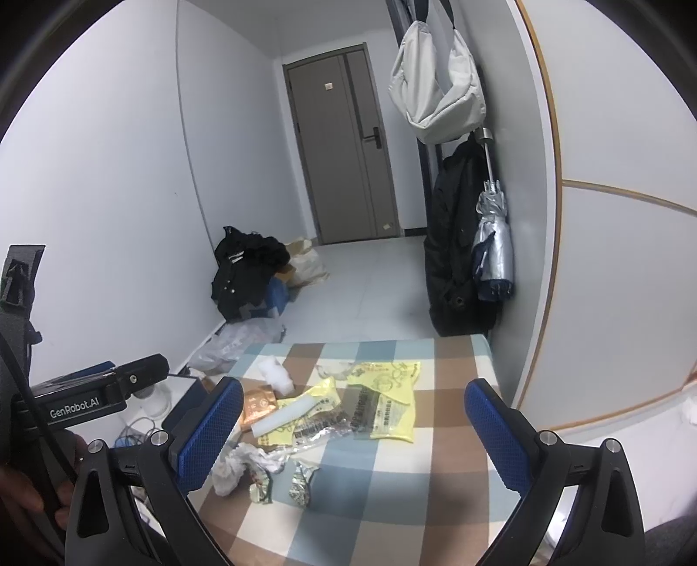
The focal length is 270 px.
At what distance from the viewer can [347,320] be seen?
1.35 metres

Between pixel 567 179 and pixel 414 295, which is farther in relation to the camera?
pixel 414 295

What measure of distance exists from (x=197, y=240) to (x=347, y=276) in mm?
1025

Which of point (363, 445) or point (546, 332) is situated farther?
point (546, 332)

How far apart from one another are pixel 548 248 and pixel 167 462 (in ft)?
1.40

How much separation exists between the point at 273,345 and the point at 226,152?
4.965 feet

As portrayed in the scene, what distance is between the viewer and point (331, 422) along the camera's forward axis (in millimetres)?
317

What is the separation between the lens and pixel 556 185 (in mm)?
255

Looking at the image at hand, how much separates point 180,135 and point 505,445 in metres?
1.61

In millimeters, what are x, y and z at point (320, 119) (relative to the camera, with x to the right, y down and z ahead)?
(-328, -1729, 2097)

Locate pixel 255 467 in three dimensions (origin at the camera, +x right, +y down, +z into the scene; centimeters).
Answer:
(-11.6, 19.2, 25.2)

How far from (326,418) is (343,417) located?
2.3cm

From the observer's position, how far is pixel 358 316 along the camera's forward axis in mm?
1372

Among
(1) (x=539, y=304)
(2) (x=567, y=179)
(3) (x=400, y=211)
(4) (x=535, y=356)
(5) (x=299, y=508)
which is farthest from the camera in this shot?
(3) (x=400, y=211)

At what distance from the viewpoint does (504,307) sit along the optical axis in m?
0.52

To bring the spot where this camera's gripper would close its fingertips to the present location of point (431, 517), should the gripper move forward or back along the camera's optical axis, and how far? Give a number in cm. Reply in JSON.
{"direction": "forward", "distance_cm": 6.0}

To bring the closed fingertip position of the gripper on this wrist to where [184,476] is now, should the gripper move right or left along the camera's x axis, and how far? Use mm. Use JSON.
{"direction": "left", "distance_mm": 51}

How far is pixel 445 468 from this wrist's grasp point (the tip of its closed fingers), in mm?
201

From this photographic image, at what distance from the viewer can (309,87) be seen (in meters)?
1.94

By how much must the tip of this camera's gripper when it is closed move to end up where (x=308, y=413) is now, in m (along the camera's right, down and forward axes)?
(-0.065, 0.115, 0.208)

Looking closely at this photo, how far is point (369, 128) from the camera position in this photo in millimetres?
2070

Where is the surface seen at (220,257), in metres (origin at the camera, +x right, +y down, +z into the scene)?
(-0.743, -0.248, 1.339)

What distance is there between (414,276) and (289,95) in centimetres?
211.7

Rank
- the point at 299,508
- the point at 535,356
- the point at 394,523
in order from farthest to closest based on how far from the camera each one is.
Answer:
the point at 535,356, the point at 299,508, the point at 394,523

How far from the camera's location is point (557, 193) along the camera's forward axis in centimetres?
26.0

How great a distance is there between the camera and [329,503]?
0.22m

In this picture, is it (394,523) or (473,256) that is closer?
(394,523)
